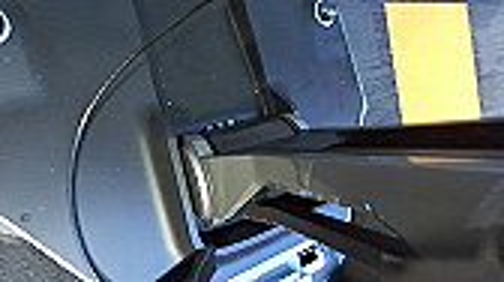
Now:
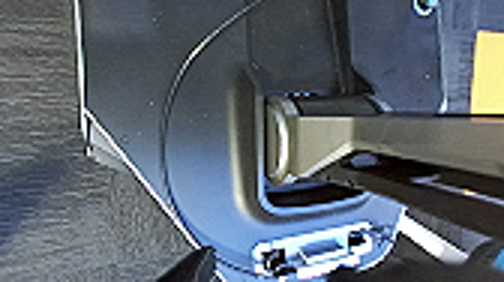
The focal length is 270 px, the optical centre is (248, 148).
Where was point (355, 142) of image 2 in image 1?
[257, 180]
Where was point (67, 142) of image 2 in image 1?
out of view
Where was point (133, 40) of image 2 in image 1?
[17, 105]
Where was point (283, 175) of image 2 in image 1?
[210, 217]
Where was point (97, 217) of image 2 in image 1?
out of view
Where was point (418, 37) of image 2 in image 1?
[327, 47]
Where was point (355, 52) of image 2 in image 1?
[269, 72]
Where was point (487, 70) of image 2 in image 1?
[405, 60]
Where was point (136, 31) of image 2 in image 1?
[19, 95]
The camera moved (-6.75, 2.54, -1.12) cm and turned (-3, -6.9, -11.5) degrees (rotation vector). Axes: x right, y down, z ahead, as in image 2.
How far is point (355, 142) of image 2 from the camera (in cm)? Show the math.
Same point in image 1: (257, 180)
Lens distortion: small
Corrected for the turn = (257, 180) rotated by (3, 6.9, 11.5) degrees = (284, 170)
Disparity in x = 284 - 355 = -71 px
Pixels from centre = 284 - 248 = 36 px
Depth = (focal length * move right - pixels from centre * move ahead) / disparity = (270 * (-6.75) - 36 * (-1.12)) / (-71) = (-1822.5 - (-40.32)) / (-71) = -1782.18 / (-71) = 25.1 cm
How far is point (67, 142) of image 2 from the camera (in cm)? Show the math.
Same point in image 1: out of view, so can't triangulate
Estimated depth: about 59.7 cm
